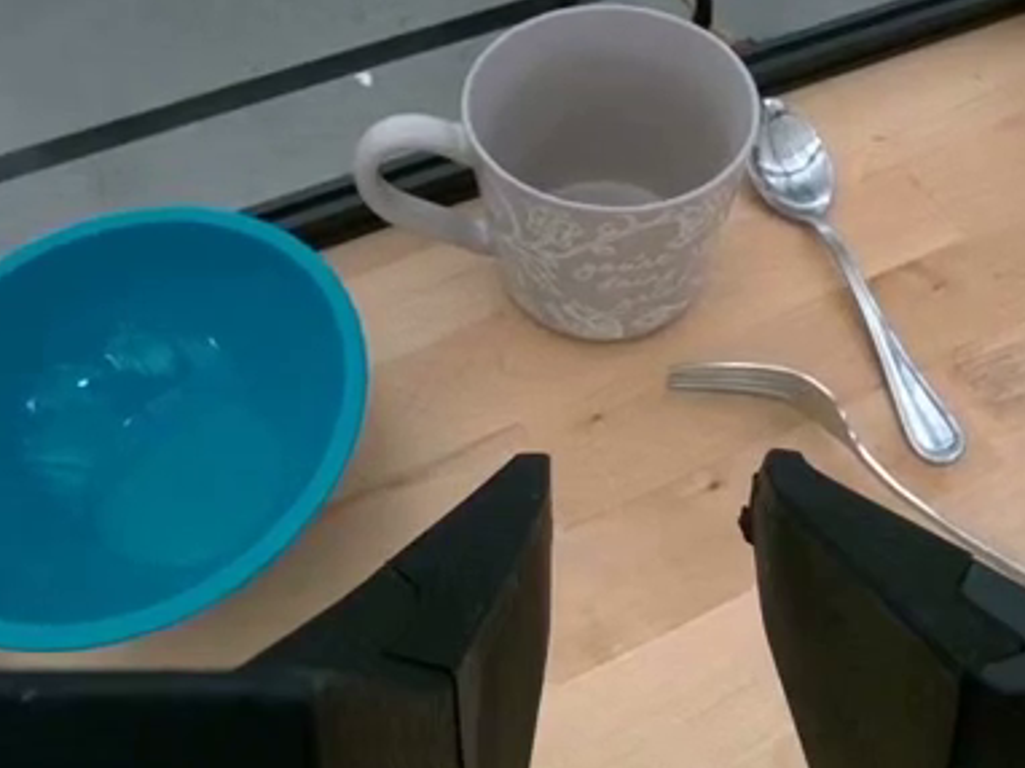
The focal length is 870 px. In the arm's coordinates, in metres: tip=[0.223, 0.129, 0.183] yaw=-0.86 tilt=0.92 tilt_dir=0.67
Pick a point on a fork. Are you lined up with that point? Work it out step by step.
Fork: at (814, 398)
Going straight down, the gripper lands at: (571, 746)
Offset right in the image ≈ 0.093 m
Offset up in the image ≈ 0.120 m
Image right, in the arm's axes = (cos(yaw), sin(yaw)) = (cos(-0.86), sin(-0.86)) = (0.652, -0.758)
Image up, in the arm's axes = (-sin(yaw), cos(yaw)) = (0.758, 0.652)
Move = offset right × image right + offset up × image up = 0.093 × (0.652, -0.758) + 0.120 × (0.758, 0.652) = (0.152, 0.008) m
Goal = tip + move = (0.223, 0.129) + (0.152, 0.008) = (0.375, 0.137) m
Distance to move = √(0.152² + 0.008²) = 0.152 m
Lined up (within 0.02 m)? 0.152 ≥ 0.02, so no
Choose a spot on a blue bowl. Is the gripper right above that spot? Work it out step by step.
Blue bowl: at (103, 420)
Going straight down, the gripper lands at: (571, 746)
Offset right in the image ≈ -0.170 m
Offset up in the image ≈ 0.107 m
Image right, in the arm's axes = (cos(yaw), sin(yaw)) = (cos(-0.86), sin(-0.86)) = (0.652, -0.758)
Image up, in the arm's axes = (-sin(yaw), cos(yaw)) = (0.758, 0.652)
Move = offset right × image right + offset up × image up = -0.170 × (0.652, -0.758) + 0.107 × (0.758, 0.652) = (-0.030, 0.199) m
Goal = tip + move = (0.223, 0.129) + (-0.030, 0.199) = (0.193, 0.328) m
Distance to move = √((-0.030)² + 0.199²) = 0.201 m
Lined up (within 0.02 m)? 0.201 ≥ 0.02, so no
